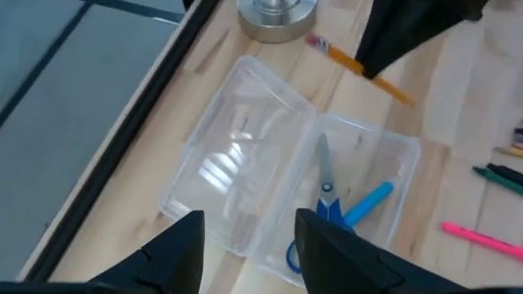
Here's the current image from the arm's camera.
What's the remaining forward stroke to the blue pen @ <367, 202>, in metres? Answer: 0.239 metres
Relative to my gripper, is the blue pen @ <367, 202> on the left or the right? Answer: right
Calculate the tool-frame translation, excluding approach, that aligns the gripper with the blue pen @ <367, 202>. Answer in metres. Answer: 0.159 metres right; 0.107 metres down
